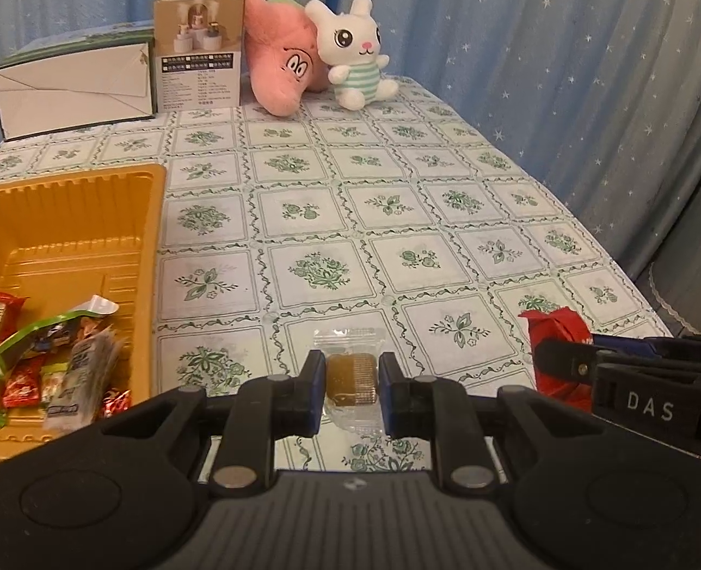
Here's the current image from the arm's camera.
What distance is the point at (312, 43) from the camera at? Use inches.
Approx. 21.9 inches
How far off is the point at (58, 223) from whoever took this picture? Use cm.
Approx. 32.0 centimetres
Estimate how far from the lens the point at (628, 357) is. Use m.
Approx. 0.134 metres
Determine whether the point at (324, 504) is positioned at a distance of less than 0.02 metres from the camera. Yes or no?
No
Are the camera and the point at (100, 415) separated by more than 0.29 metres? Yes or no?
No
